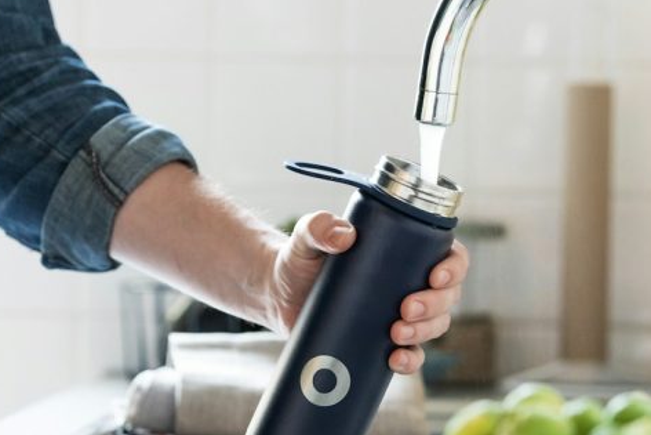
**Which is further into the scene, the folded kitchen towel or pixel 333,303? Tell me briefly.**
Probably the folded kitchen towel.

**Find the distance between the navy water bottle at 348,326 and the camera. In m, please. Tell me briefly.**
1.51 m or so.

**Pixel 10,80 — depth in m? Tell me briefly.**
Estimated at 1.99 m.

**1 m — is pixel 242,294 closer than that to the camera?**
Nope

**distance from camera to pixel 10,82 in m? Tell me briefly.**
It's 1.99 m away.

